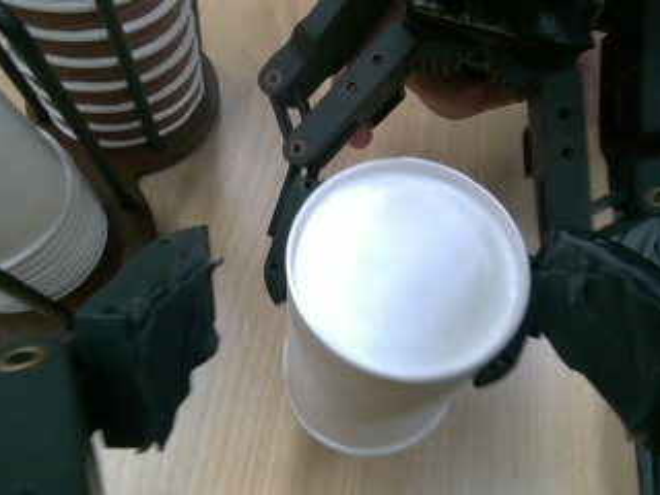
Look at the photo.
The image puts the surface at column 161, row 79 at a depth of 21.7cm.
Measured in 3D, the distance from the surface at column 469, row 79 to the surface at column 161, row 79 is 15.0cm.
From where the picture was taken, the surface at column 469, row 79 is about 14.0cm away.
Between the surface at column 359, row 349 and the surface at column 592, row 372, the distance is 4.1cm.
Straight-line distance, the surface at column 628, row 397 to the surface at column 69, row 312: 20.4cm.
The range from the camera to the surface at column 359, row 349 is 8.3cm.
Looking through the camera, the surface at column 69, row 312 is about 19.5cm away.
